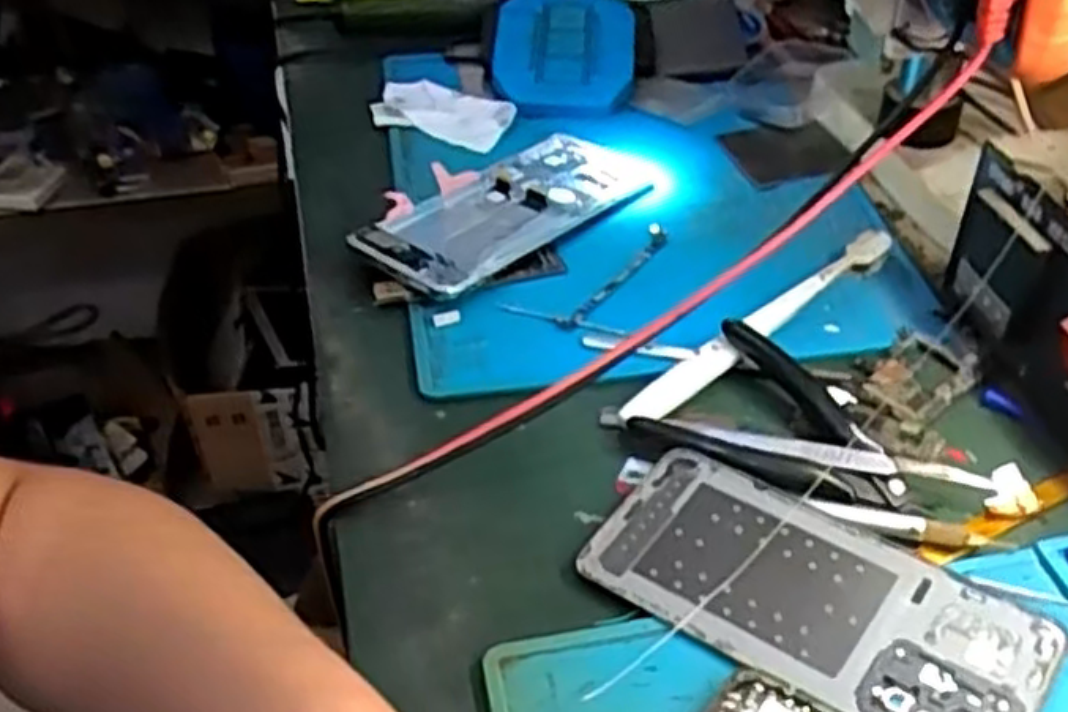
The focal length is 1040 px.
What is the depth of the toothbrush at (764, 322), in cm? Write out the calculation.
Edge pixels: (613, 423), (881, 231)
True size across the line of sight ≈ 15.1 cm
Size in pixels = √((881 - 613)² + (423 - 231)²) = 330 px
Distance from the camera = focal length · true size / size in pixels = 1040 · 15.1 / 330 = 47.6 cm
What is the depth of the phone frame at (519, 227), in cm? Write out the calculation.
Edge pixels: (388, 274), (628, 154)
True size across the line of sight ≈ 14.1 cm
Size in pixels = √((628 - 388)² + (274 - 154)²) = 268 px
Distance from the camera = focal length · true size / size in pixels = 1040 · 14.1 / 268 = 54.7 cm
